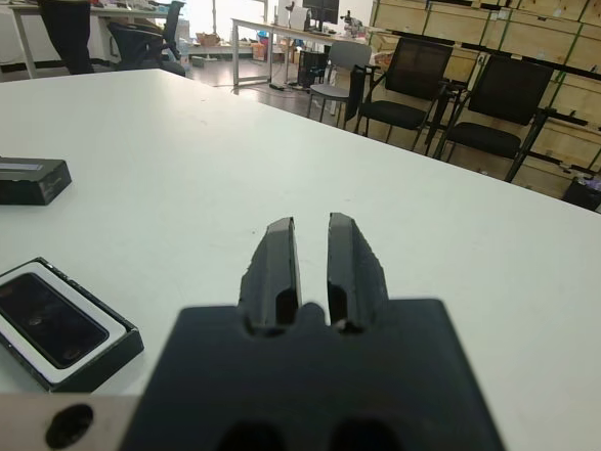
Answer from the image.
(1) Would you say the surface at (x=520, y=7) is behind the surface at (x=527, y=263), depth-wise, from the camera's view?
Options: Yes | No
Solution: Yes
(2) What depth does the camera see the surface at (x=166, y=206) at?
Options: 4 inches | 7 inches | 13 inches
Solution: 13 inches
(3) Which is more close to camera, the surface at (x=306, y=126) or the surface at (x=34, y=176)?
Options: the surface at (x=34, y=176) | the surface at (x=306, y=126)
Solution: the surface at (x=34, y=176)
